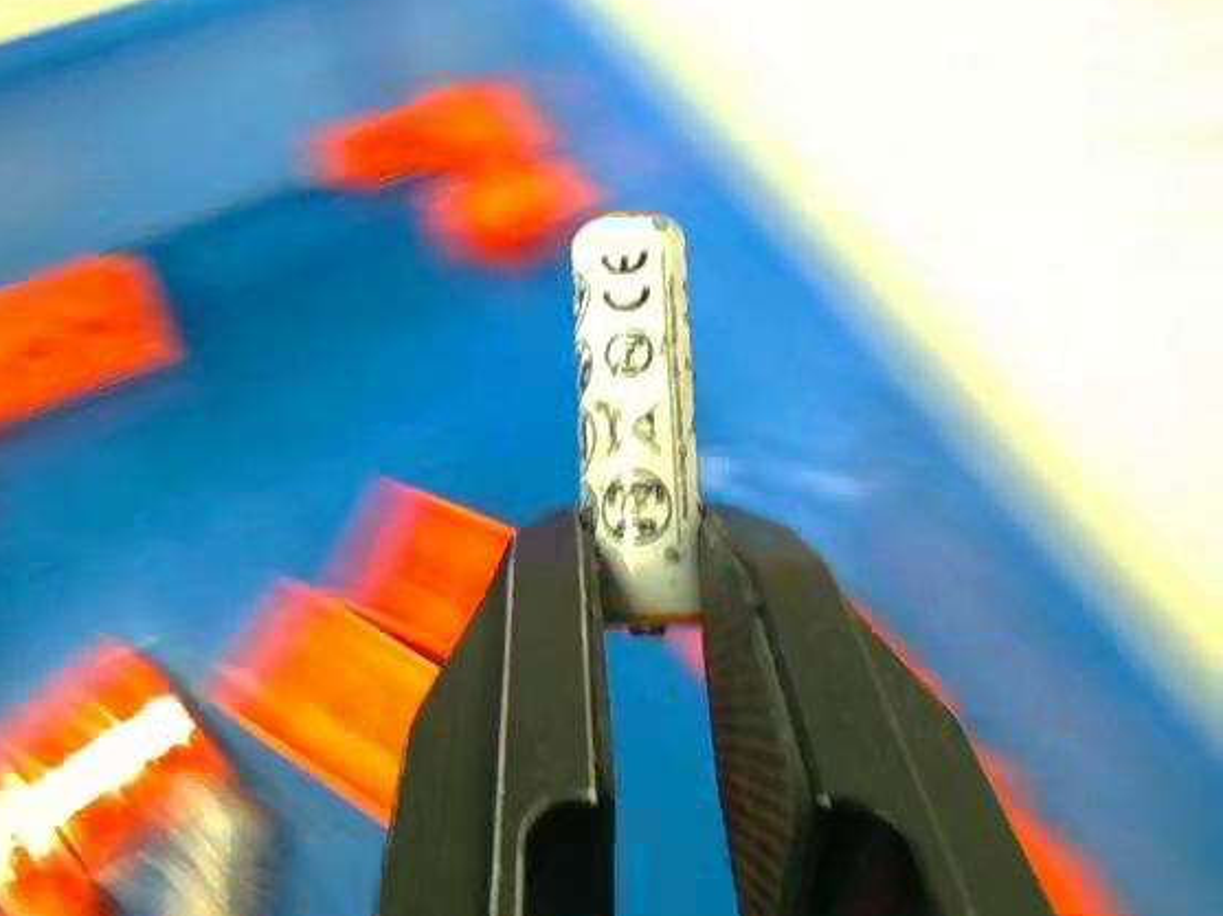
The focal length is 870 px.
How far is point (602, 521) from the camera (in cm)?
9.6
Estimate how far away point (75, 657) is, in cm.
18.3
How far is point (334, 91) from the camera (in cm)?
24.1
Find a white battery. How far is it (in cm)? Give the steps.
Position in the image: (631, 420)
Opposite edges: (630, 213), (645, 624)
Size in the image = √((645 − 630)² + (624 − 213)²) = 411 px
Real size ≈ 4.9 cm
Distance = focal length × real size / size in the image = 870 × 4.9 / 411 = 10.4 cm
